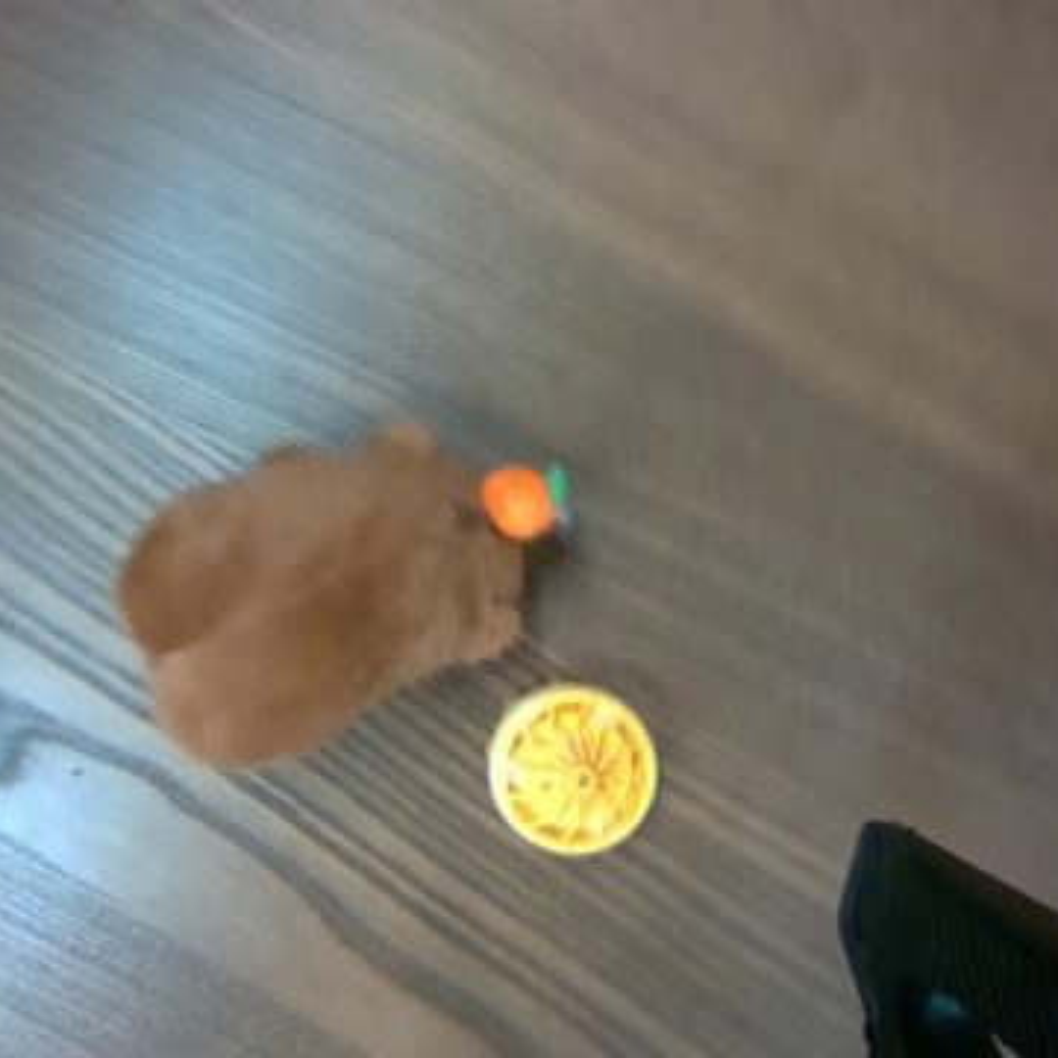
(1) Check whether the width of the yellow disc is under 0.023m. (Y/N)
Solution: N
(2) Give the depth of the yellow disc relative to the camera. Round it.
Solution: Its depth is about 0.29m.
